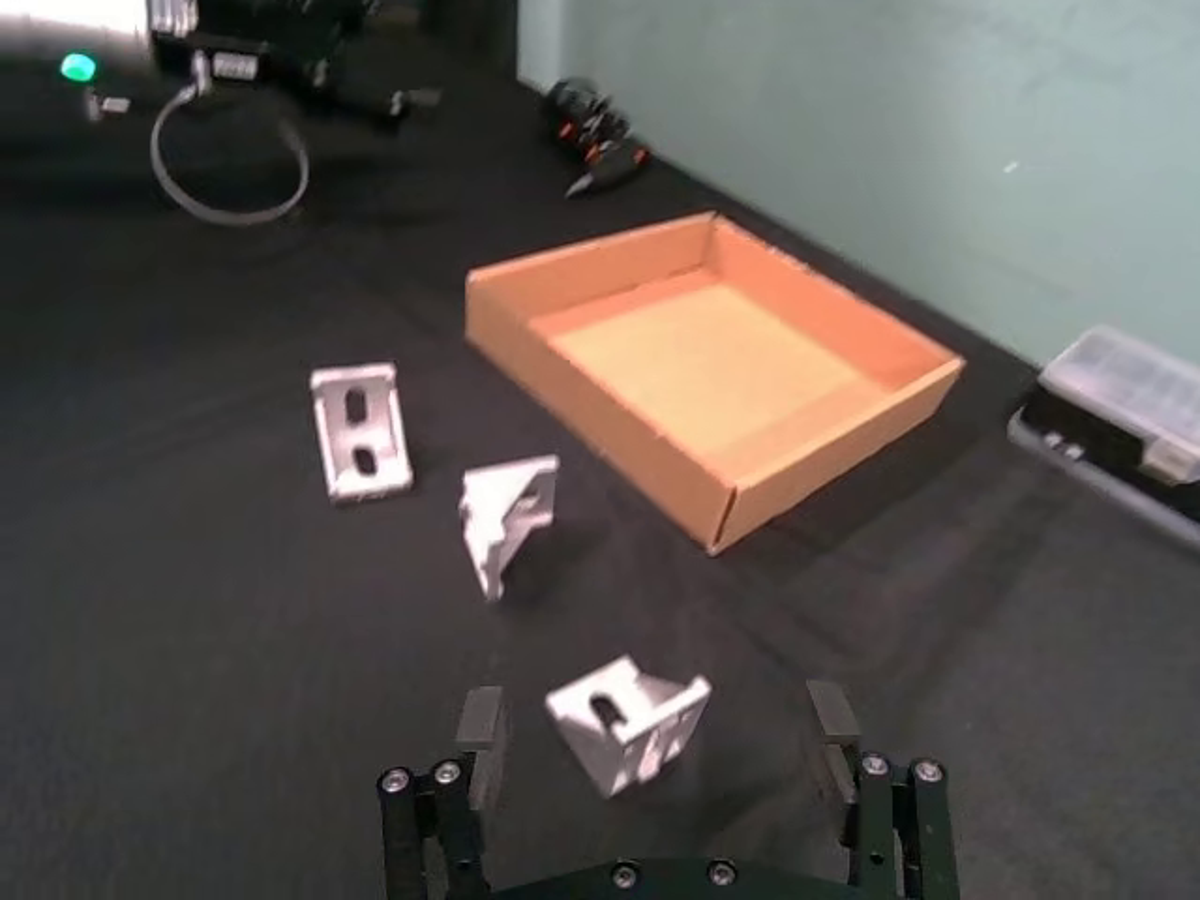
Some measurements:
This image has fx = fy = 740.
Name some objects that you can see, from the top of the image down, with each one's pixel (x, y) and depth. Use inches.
- black orange tool: [578, 117]; 25.1 in
- brown cardboard box: [726, 377]; 17.0 in
- clear plastic case: [1150, 394]; 15.8 in
- silver metal bracket: [359, 420]; 13.5 in
- silver metal bracket: [499, 507]; 11.2 in
- silver metal bracket: [623, 724]; 9.9 in

